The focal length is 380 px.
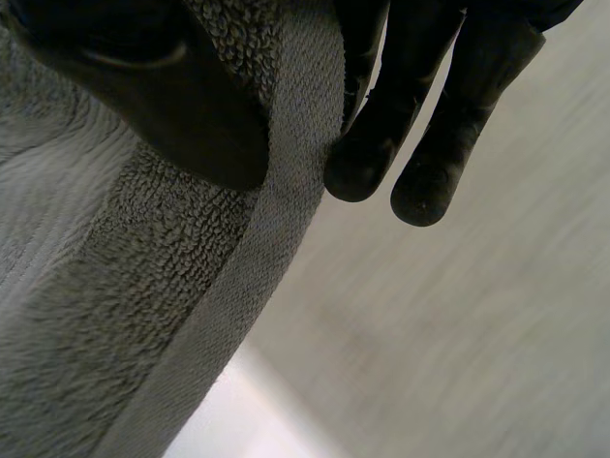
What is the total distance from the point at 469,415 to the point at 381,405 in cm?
12.2

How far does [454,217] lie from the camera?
0.542 metres

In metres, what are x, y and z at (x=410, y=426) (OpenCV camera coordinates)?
(0.154, 0.289, 0.557)

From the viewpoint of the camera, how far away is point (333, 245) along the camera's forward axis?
1.925 ft

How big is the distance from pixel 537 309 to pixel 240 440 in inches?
16.95

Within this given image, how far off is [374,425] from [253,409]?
0.601 ft

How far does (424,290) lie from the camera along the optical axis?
1.812 ft

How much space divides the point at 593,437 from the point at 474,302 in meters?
0.220

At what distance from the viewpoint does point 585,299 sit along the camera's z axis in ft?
1.640

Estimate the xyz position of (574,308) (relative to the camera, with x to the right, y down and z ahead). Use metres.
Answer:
(0.356, 0.105, 0.503)

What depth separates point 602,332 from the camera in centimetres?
49.5

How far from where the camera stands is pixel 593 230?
497 mm

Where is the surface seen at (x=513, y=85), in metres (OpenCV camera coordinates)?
(0.285, -0.196, 0.518)

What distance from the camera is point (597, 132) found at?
1.619ft

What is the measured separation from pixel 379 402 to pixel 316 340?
12.9 centimetres

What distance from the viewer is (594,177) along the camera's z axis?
495mm

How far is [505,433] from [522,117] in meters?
0.434

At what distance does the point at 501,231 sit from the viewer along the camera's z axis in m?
0.526
